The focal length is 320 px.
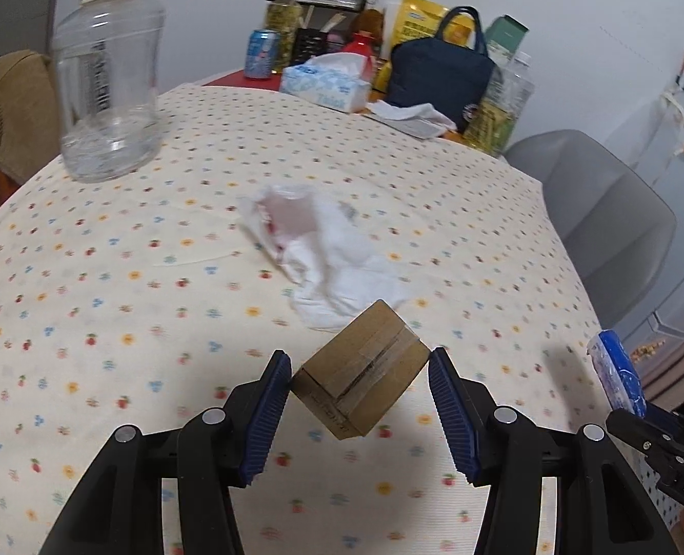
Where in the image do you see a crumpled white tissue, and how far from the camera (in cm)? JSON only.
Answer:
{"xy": [327, 261], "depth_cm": 17.7}

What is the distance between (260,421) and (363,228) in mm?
210

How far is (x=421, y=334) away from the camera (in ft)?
0.669

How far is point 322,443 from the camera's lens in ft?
0.467

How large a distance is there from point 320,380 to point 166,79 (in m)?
1.228

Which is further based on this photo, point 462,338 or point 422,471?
point 462,338

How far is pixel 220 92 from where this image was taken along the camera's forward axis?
0.455 m

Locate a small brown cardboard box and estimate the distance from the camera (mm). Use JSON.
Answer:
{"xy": [362, 384], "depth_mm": 102}

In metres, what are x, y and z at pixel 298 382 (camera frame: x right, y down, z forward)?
(-0.015, 0.037, 0.106)

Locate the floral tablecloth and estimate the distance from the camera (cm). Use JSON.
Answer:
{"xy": [101, 307], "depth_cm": 15.7}

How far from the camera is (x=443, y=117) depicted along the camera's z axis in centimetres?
56.3

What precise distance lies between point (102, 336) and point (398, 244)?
233 mm

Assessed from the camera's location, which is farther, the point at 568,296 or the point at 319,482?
the point at 568,296

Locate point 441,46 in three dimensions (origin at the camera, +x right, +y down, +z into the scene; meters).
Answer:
(0.195, -0.467, 0.488)

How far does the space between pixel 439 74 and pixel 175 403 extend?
2.186 ft

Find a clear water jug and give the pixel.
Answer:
(106, 82)

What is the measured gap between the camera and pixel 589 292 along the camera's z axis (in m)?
0.506

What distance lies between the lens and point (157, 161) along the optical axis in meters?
0.275

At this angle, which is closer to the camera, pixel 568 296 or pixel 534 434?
pixel 534 434

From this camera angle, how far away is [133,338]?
15.2 cm

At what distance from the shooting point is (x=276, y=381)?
9.7cm
